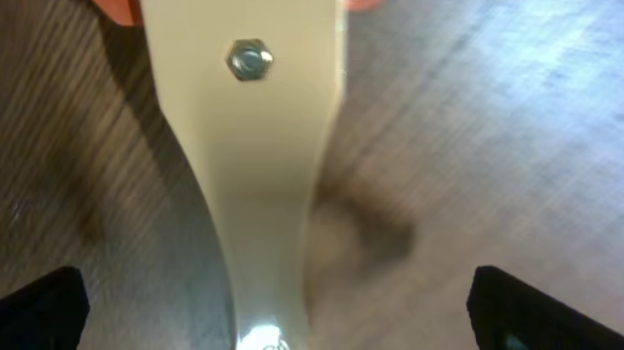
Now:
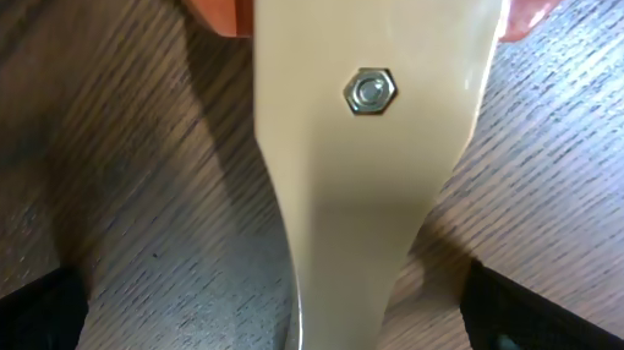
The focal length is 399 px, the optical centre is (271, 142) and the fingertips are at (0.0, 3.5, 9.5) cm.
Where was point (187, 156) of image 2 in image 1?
[119, 139]
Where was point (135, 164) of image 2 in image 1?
[73, 151]
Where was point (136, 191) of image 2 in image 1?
[78, 176]
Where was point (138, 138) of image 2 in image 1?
[73, 128]
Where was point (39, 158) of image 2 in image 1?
out of view
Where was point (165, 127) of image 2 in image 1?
[95, 116]
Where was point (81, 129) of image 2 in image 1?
[20, 123]
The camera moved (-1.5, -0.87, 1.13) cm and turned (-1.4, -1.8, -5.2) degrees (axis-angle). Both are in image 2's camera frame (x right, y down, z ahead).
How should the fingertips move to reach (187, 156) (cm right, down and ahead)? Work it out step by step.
Match in image 1: (119, 139)
Lens distortion: small
Corrected for the turn = (119, 139) rotated by (1.4, 1.8, 5.2) degrees = (134, 116)
Disparity in x = 134 - 187 = -53 px
Pixels from centre = 134 - 271 = -137 px
Depth = (focal length * move right - pixels from centre * move ahead) / disparity = (399 * (-1.5) - (-137) * 1.13) / (-53) = (-598.5 - (-154.81)) / (-53) = -443.69 / (-53) = 8.4 cm
Right of the camera = (x - centre x) * depth / focal length = (187 - 271) * 8.4 / 399 = -1.8 cm
Down from the camera = (y - centre y) * depth / focal length = (156 - 142) * 8.4 / 399 = 0.3 cm
From the fingertips = (right, down, depth) - fingertips = (-1.8, 0.3, 8.4) - (0.0, 3.5, 9.5) = (-1.8, -3.2, -1.1) cm
Would closing now pinch that exact spot? no
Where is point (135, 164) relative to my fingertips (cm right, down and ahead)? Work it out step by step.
Match in image 1: (73, 151)
Lens distortion: small
Corrected for the turn = (73, 151) rotated by (1.4, 1.8, 5.2) degrees = (89, 124)
Disparity in x = 89 - 135 = -46 px
Pixels from centre = 89 - 271 = -182 px
Depth = (focal length * move right - pixels from centre * move ahead) / disparity = (399 * (-1.5) - (-182) * 1.13) / (-46) = (-598.5 - (-205.66)) / (-46) = -392.84 / (-46) = 8.5 cm
Right of the camera = (x - centre x) * depth / focal length = (135 - 271) * 8.5 / 399 = -2.9 cm
Down from the camera = (y - centre y) * depth / focal length = (164 - 142) * 8.5 / 399 = 0.5 cm
From the fingertips = (right, down, depth) - fingertips = (-2.9, 0.5, 8.5) - (0.0, 3.5, 9.5) = (-2.9, -3.0, -1.0) cm
Would closing now pinch that exact spot? no
